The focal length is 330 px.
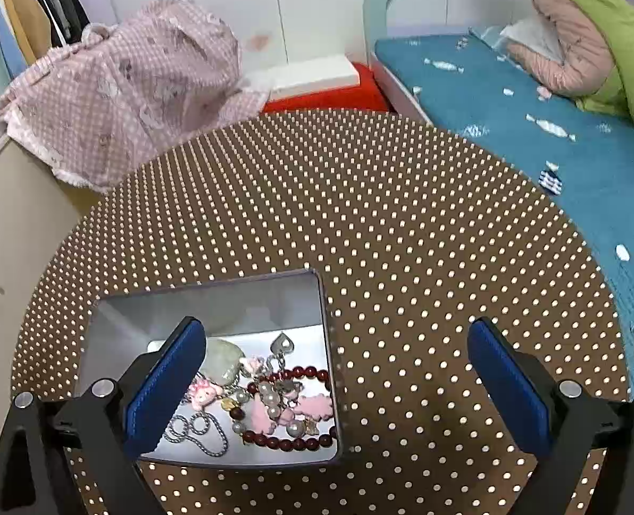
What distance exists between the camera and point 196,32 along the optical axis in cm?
89.6

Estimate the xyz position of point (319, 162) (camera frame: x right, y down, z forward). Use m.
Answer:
(0.003, -0.096, 0.323)

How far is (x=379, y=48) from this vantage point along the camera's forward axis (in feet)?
3.994

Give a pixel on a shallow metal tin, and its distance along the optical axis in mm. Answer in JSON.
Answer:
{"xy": [123, 324], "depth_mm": 186}

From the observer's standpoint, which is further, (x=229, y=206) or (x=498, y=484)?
(x=229, y=206)

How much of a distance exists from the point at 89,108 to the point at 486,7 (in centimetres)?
173.9

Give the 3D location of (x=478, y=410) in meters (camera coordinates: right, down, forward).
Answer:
(0.094, 0.094, 0.164)

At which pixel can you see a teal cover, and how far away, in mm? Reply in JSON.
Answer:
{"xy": [602, 180], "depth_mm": 592}

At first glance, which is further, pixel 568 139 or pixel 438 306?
pixel 568 139

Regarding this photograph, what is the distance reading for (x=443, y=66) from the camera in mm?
1038

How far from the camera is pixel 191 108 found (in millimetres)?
967

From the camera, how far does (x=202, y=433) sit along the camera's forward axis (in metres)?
0.181

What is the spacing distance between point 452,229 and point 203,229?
21.9cm

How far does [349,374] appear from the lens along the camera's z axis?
195 mm

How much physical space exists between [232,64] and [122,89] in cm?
52.9

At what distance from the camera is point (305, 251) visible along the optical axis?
25.9cm

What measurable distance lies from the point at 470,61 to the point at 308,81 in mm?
676

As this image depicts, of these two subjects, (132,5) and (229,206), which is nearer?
(229,206)

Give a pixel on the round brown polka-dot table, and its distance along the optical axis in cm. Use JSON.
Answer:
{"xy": [389, 223], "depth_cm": 26.2}

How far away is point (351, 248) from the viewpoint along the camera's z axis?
0.253 m
